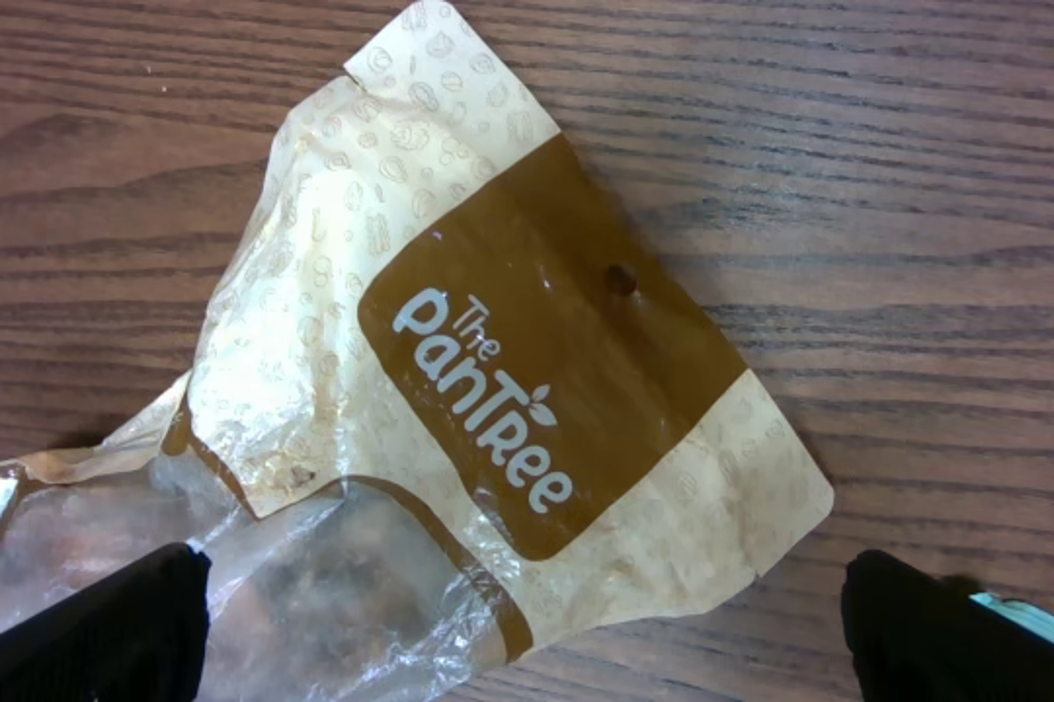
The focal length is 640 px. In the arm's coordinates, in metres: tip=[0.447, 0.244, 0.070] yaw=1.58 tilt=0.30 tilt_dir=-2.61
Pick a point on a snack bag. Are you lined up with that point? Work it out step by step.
Snack bag: pixel (475, 461)
Going straight down, the gripper lands at: (571, 476)
Offset right in the image ~ -0.021 m
Offset up in the image ~ 0.003 m
Image right, in the arm's axes = (cos(yaw), sin(yaw)) = (cos(1.58), sin(1.58)) = (-0.009, 1.000)
Image up, in the arm's axes = (-sin(yaw), cos(yaw)) = (-1.000, -0.009)
Move = offset right * image right + offset up * image up = -0.021 * (-0.009, 1.000) + 0.003 * (-1.000, -0.009) = (-0.003, -0.021) m
Target = tip + move = (0.447, 0.244) + (-0.003, -0.021) = (0.444, 0.223) m
Length of the move = sqrt((-0.003)**2 + (-0.021)**2) = 0.021 m
Lined up (within 0.02 m)? 0.021 >= 0.02, so no
